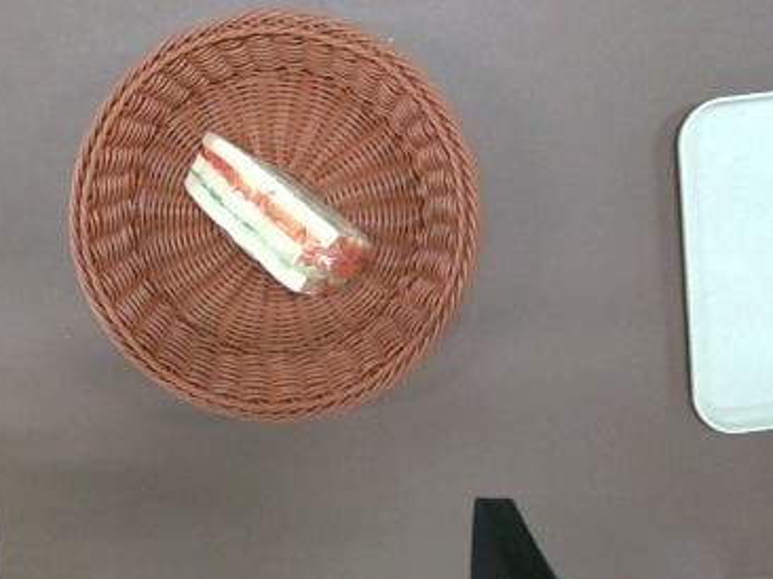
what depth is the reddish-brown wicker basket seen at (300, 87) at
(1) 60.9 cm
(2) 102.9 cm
1
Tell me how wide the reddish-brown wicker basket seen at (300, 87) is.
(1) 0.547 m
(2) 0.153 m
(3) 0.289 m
3
